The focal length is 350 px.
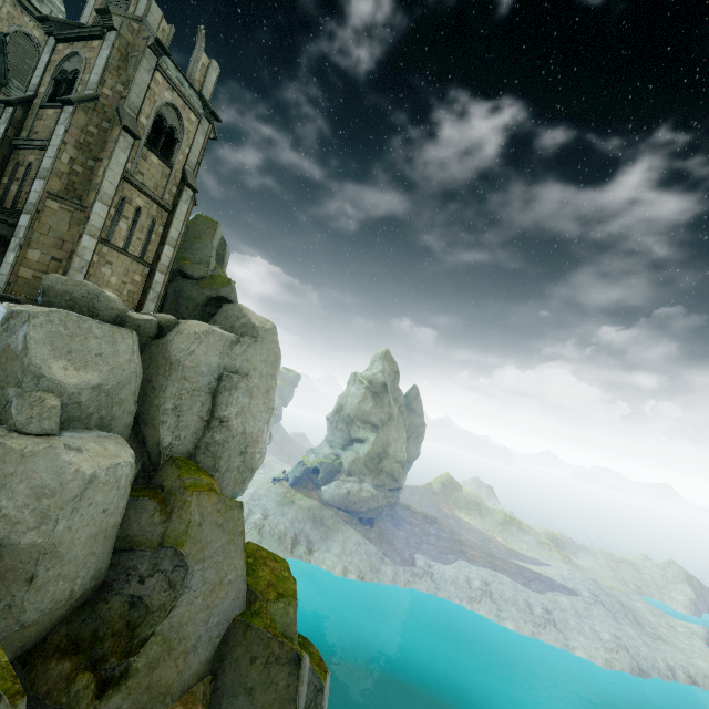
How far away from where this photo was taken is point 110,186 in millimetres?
16656

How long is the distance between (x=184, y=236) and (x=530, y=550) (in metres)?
76.8

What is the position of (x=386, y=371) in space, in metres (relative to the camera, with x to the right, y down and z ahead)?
(6.28, 3.41, 70.50)

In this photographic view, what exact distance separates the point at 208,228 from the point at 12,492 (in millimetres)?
19559

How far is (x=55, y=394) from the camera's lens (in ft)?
41.1

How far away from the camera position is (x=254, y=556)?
18.5m

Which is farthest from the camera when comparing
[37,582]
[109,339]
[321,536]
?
[321,536]

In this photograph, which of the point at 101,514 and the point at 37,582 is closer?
the point at 37,582

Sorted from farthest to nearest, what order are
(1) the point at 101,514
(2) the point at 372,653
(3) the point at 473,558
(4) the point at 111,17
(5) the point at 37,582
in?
(3) the point at 473,558 → (2) the point at 372,653 → (4) the point at 111,17 → (1) the point at 101,514 → (5) the point at 37,582

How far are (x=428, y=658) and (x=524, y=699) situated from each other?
916cm

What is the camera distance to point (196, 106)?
20.8 metres

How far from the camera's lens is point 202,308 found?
23453 millimetres

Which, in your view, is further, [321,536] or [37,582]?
[321,536]

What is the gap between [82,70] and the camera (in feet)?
55.9

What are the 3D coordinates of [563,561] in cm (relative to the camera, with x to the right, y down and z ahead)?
(3825, 3785, 6494)

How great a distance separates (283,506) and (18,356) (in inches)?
1780

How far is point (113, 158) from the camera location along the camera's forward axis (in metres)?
16.5

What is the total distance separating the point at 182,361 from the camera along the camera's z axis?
16.7 m

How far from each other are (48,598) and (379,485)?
51.3 metres

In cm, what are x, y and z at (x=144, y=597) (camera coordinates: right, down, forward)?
(-791, 916, 1335)

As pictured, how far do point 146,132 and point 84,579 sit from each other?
20.1m

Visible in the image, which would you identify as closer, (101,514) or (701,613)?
(101,514)

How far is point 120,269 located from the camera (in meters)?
18.5
